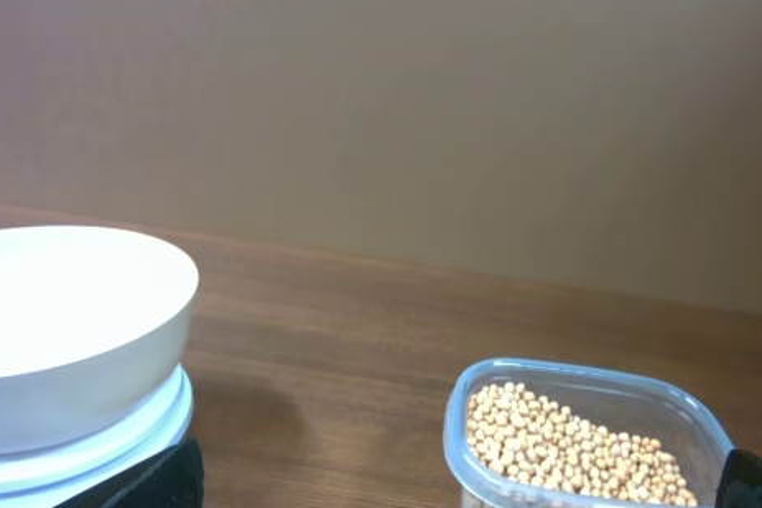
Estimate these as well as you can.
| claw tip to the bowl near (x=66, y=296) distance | 372 mm. |
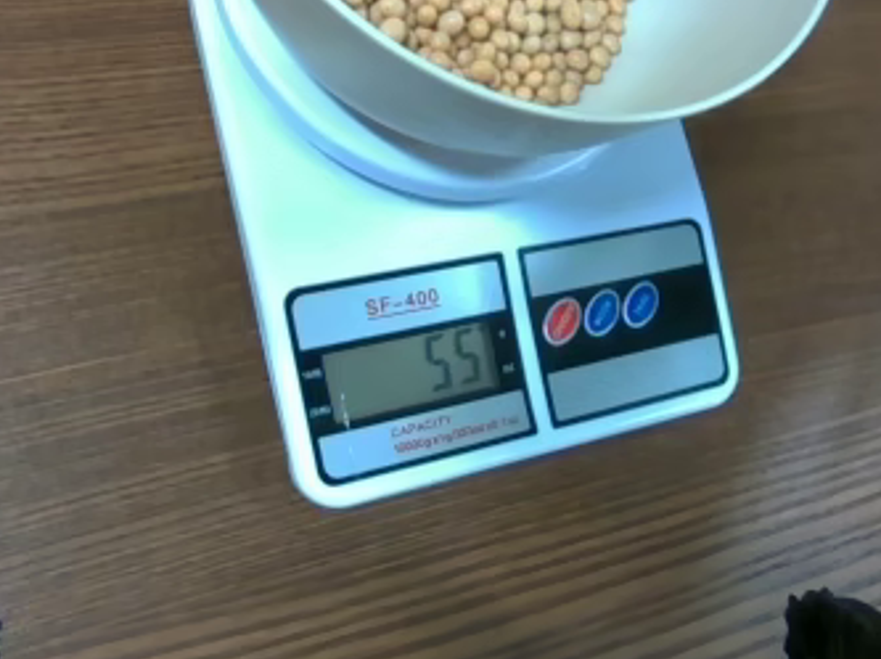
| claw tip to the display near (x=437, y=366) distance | 156 mm. |
